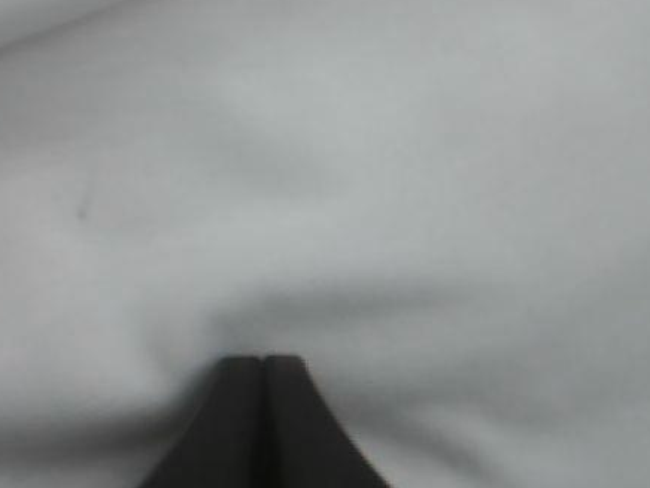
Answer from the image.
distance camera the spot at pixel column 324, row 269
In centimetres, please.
Depth: 12.2 centimetres.

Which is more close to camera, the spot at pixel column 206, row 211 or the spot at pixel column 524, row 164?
The spot at pixel column 206, row 211 is closer to the camera.

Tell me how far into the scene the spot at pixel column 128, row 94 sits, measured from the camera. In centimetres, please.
11.2 centimetres or so.

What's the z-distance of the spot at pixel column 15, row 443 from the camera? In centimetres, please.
The depth is 10.6 centimetres.

